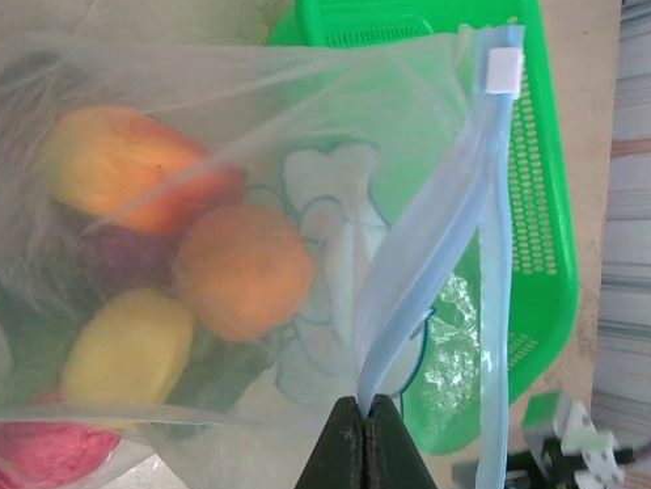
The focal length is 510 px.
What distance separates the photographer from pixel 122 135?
24.4cm

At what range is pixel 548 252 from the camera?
1.618 ft

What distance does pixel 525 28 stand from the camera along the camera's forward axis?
43.9 cm

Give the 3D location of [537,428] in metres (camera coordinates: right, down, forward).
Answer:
(0.129, 0.112, 0.303)

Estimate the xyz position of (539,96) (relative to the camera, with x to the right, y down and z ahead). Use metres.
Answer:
(0.194, -0.134, 0.451)

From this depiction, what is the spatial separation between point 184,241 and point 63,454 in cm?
11.6

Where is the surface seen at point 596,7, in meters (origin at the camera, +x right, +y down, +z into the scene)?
(0.399, -0.349, 0.721)

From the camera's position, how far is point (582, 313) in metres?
0.71

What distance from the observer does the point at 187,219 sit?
0.861ft

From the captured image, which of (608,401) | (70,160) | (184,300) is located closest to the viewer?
(70,160)

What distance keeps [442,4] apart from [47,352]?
414 millimetres

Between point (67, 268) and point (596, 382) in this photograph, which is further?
point (596, 382)

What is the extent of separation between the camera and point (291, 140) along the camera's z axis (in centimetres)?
28.4

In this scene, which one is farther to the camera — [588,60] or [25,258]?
[588,60]

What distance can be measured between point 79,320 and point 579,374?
679mm

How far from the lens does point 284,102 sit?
0.29 m

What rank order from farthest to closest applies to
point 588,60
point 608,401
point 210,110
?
point 608,401 > point 588,60 > point 210,110

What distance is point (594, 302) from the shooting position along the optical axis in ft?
2.40

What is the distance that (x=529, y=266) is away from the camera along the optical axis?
0.51 meters

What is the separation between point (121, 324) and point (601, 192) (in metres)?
0.72

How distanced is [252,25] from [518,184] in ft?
0.94

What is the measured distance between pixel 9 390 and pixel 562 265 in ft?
1.49
